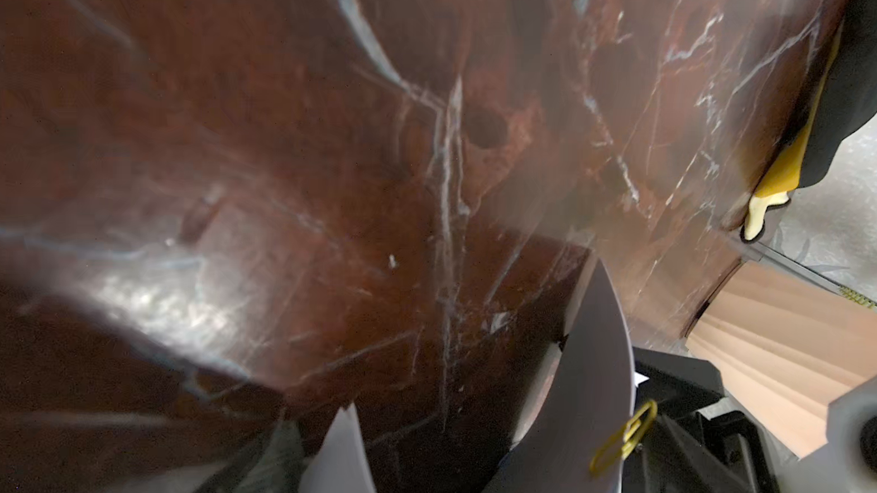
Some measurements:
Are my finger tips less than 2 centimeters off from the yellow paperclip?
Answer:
nope
